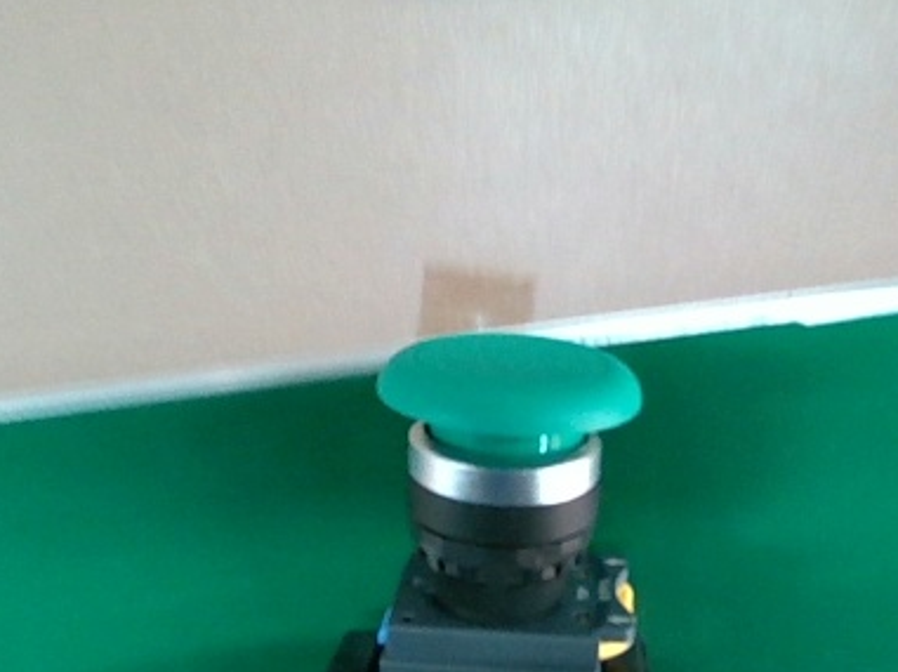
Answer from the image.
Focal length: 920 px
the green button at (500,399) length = 3.8 centimetres
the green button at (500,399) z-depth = 13.3 centimetres
